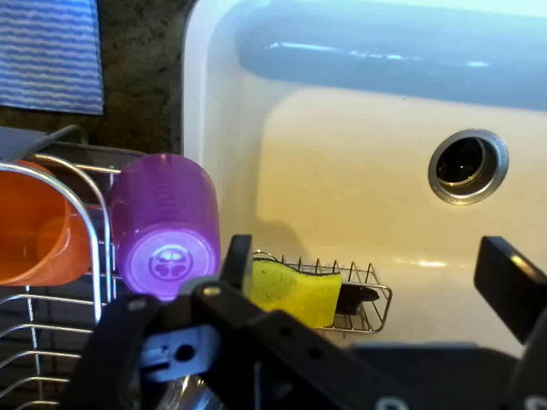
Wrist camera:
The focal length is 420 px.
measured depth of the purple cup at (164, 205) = 24.3 centimeters.
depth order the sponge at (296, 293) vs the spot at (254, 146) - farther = The spot at (254, 146).
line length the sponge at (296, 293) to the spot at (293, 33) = 30.9 centimeters.
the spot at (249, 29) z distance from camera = 48.5 centimeters.
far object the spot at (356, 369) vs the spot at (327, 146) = The spot at (327, 146).
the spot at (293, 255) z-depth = 62.8 centimeters.
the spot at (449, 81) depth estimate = 54.7 centimeters.
